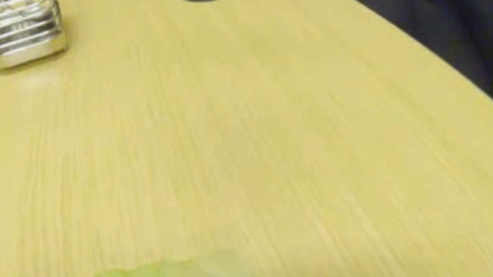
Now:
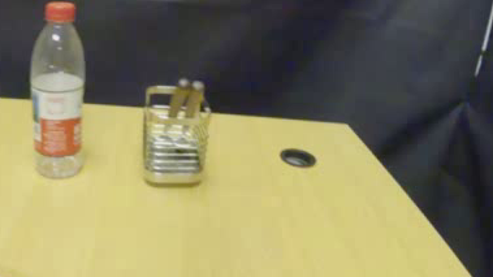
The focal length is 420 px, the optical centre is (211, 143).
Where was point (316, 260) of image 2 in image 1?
[235, 114]
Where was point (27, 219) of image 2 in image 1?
out of view
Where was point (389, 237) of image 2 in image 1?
[351, 64]
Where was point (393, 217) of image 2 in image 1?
[351, 40]
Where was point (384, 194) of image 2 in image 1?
[332, 16]
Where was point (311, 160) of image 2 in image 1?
out of view
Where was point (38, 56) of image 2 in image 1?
out of view
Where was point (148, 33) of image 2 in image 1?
out of view
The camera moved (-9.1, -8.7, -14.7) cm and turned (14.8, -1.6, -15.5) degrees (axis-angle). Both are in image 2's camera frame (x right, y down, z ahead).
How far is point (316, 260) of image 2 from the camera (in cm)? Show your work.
Match in image 1: (235, 114)
Lens distortion: too large to triangulate
Depth ~ 41.0 cm
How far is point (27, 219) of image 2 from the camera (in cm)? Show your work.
Match in image 1: out of view, so can't triangulate
Depth ~ 40.8 cm
